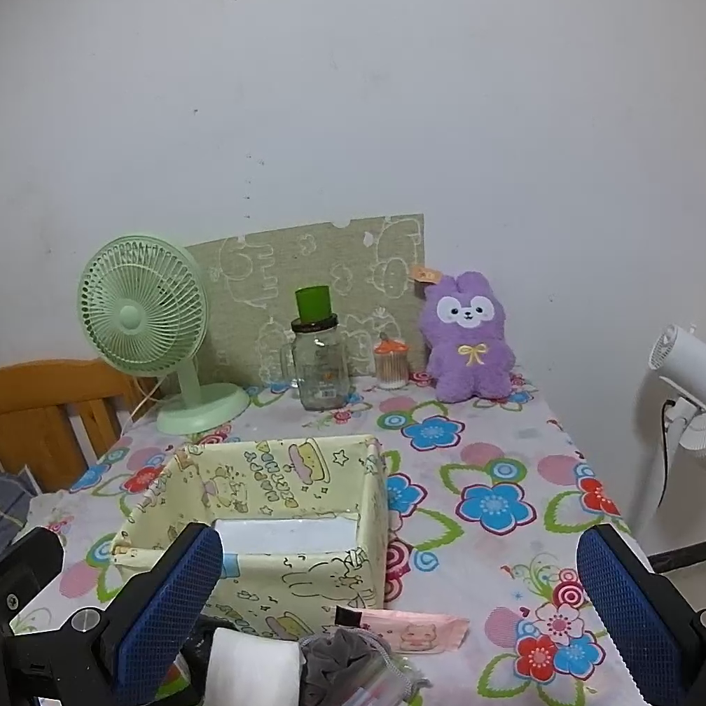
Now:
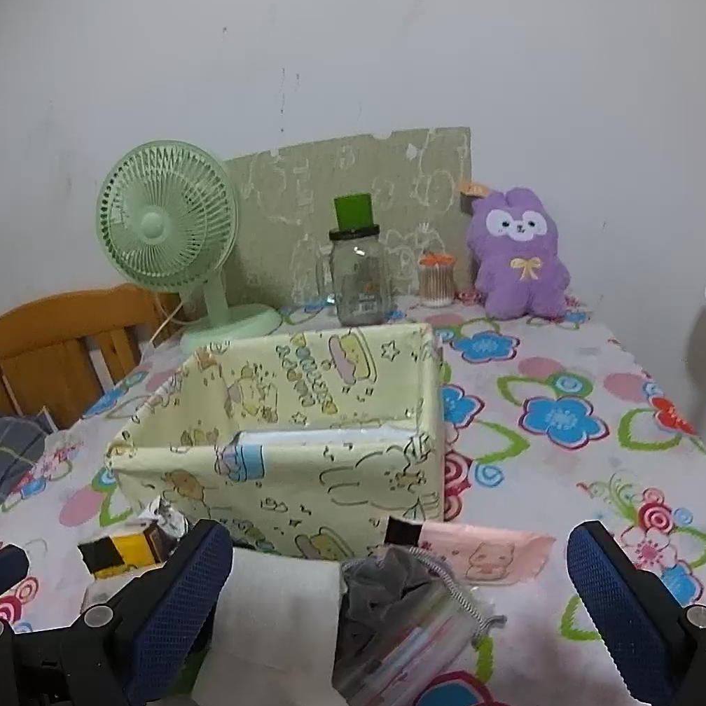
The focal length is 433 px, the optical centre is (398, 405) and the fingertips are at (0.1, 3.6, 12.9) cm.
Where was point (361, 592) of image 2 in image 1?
[316, 663]
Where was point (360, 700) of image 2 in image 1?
out of view
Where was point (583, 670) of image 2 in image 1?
out of view
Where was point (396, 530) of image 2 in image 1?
[342, 615]
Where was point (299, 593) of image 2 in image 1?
[270, 658]
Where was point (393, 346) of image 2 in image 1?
[343, 454]
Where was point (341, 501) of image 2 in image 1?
[299, 594]
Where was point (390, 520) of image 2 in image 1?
[337, 608]
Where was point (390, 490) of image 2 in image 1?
[335, 587]
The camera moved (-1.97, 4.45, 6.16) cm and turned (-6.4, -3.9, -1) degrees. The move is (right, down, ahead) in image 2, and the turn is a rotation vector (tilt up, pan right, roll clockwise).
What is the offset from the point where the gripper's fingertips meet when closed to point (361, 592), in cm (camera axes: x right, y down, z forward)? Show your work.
Same point in image 1: (316, 663)
Lens distortion: too large to triangulate
Depth ≈ 18.1 cm
Right of the camera ≈ -1.7 cm
Down from the camera ≈ 8.4 cm
Offset = (right, down, depth) - fingertips = (-1.7, 8.4, 18.1) - (0.1, 3.6, 12.9) = (-1.8, 4.8, 5.2) cm
Would the fingertips close on that exact spot? no
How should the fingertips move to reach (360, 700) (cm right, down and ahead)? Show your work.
Same point in image 1: out of view, so can't triangulate
Depth ≈ 16.0 cm
Right of the camera ≈ -1.7 cm
Down from the camera ≈ 13.2 cm
Offset = (right, down, depth) - fingertips = (-1.7, 13.2, 16.0) - (0.1, 3.6, 12.9) = (-1.8, 9.6, 3.1) cm
Would the fingertips close on that exact spot? no
